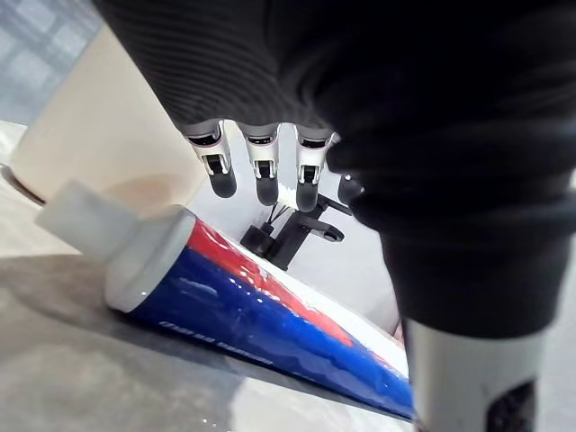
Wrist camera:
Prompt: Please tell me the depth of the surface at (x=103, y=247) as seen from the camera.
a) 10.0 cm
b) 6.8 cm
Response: b)

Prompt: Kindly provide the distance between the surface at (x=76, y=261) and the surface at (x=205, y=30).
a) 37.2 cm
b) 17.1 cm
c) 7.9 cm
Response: c)

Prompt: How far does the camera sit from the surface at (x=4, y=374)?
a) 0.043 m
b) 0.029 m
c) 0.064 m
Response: a)

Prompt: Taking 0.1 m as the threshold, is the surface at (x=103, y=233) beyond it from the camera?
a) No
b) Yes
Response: a)

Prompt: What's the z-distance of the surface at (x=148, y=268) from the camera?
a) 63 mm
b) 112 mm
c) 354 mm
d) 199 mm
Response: a)

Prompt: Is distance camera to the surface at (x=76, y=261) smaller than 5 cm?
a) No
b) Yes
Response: a)

